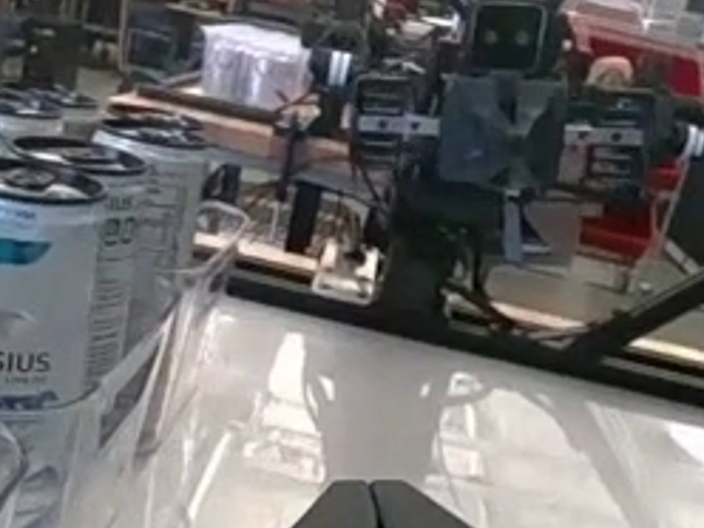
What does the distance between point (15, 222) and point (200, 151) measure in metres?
0.168

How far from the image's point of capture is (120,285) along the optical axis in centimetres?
34.5

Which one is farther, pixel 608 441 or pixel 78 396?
pixel 608 441

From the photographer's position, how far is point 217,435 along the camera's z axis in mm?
511

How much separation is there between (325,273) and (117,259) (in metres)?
0.458

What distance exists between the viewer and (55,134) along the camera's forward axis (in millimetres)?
389

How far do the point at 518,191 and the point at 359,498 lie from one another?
1.595 feet

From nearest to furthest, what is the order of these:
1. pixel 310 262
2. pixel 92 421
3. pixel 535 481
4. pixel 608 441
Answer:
pixel 92 421, pixel 535 481, pixel 608 441, pixel 310 262

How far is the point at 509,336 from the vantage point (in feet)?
2.462

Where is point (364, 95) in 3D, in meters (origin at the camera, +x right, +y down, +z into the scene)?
(0.007, -0.103, 0.586)

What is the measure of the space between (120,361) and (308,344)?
35.1 cm

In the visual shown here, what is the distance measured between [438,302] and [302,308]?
0.112 meters

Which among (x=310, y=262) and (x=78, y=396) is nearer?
(x=78, y=396)

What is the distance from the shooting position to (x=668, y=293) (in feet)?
2.428

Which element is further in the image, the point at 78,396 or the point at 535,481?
the point at 535,481

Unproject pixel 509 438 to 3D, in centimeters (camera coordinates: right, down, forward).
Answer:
(10.1, 11.4, 59.6)

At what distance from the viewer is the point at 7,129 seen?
39.9cm

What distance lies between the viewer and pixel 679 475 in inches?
23.57

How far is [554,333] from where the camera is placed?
2.530ft

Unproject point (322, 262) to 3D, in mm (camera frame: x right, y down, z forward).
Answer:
(-28, 1, 842)

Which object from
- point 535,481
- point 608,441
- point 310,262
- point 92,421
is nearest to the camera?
point 92,421

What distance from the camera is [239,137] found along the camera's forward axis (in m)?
1.969
